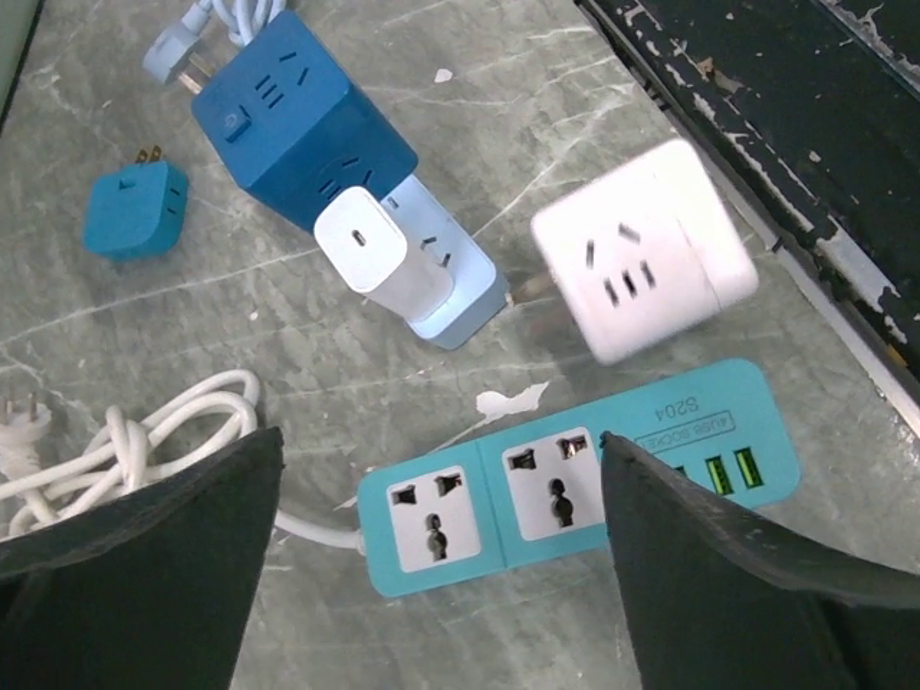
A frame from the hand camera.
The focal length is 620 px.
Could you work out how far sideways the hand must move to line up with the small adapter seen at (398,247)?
Left: 2.1 centimeters
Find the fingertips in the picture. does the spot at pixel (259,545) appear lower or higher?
Lower
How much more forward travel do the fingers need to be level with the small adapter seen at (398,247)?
Approx. 8.8 centimeters
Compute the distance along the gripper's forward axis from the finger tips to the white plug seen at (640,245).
Approx. 7.0 centimeters
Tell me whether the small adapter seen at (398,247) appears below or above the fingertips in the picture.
Above
